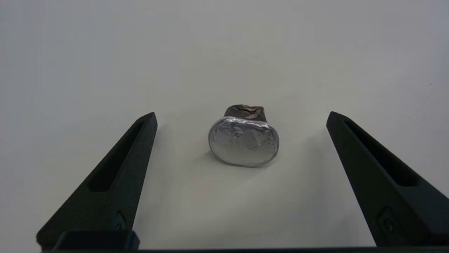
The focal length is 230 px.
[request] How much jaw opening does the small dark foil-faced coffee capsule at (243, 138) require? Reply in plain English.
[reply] To fit around the small dark foil-faced coffee capsule at (243, 138), the fingers should spread 3 cm.
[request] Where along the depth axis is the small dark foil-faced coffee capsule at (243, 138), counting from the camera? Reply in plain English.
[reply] Seen from the camera, the small dark foil-faced coffee capsule at (243, 138) lies at a depth of 11 cm.
